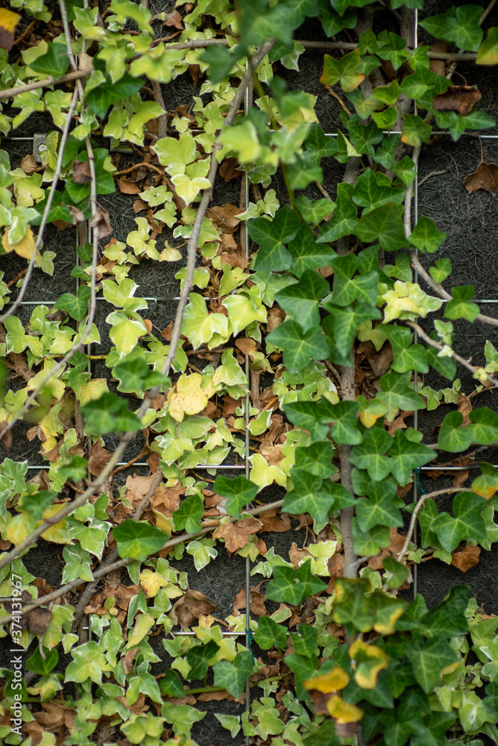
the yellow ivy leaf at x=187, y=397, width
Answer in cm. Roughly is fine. 5 cm
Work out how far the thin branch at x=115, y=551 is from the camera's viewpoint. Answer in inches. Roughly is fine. 25 in
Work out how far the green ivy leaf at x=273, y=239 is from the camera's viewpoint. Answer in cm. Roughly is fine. 58 cm
